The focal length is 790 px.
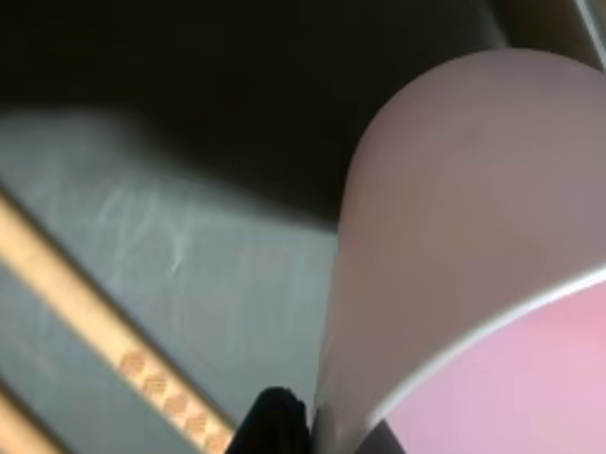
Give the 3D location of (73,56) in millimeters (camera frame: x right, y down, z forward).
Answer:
(-38, -28, 127)

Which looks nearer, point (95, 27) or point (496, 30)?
point (95, 27)

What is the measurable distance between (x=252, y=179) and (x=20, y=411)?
0.061 meters

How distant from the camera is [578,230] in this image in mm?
75

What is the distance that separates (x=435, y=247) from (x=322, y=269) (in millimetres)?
78

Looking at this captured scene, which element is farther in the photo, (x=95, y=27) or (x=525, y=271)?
(x=95, y=27)

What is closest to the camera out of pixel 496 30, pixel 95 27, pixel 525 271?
pixel 525 271

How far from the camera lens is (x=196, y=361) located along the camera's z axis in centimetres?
16.3

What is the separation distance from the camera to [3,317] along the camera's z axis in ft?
0.463

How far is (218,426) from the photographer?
0.561ft

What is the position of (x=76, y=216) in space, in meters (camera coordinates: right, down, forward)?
(-0.040, -0.002, 0.139)

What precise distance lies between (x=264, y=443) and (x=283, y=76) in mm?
82

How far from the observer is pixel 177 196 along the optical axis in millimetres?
145

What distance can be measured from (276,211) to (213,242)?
14mm

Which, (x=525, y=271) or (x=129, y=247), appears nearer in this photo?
(x=525, y=271)

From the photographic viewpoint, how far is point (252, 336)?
166mm

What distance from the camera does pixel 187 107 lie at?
13.9 centimetres

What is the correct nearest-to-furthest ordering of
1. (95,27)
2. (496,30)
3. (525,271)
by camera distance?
(525,271), (95,27), (496,30)

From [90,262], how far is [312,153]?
0.152 ft

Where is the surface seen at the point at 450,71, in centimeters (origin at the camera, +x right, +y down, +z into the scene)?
(2.8, -3.0, 14.9)

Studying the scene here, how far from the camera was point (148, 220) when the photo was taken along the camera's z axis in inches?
5.70

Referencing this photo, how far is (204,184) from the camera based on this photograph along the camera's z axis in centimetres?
14.6
